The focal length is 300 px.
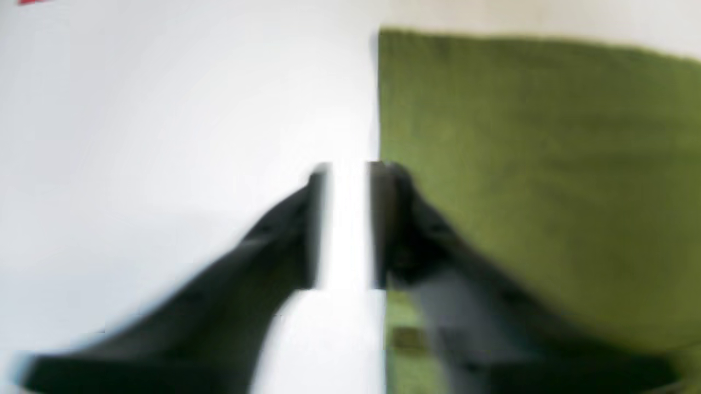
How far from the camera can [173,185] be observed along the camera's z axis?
221 mm

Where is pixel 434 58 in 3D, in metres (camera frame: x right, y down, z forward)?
(0.057, -0.104, 0.219)

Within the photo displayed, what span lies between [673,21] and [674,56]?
2.7 centimetres

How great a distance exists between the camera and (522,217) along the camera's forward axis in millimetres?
197

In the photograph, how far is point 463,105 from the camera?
21.3 cm

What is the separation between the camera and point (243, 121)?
0.737ft

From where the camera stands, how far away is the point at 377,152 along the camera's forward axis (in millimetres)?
211

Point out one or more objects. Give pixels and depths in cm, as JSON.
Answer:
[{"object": "T-shirt", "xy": [536, 164], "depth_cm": 20.4}]

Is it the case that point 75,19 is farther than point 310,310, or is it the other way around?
point 75,19

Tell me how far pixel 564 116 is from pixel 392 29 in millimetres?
140

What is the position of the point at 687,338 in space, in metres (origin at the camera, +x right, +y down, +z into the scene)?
(0.210, 0.088, 0.183)

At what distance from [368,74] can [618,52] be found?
0.18 meters

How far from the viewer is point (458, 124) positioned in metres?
0.21

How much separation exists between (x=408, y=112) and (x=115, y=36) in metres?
0.26

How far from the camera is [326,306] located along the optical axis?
19.6 centimetres

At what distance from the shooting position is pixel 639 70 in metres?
0.21

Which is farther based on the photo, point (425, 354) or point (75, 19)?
point (75, 19)
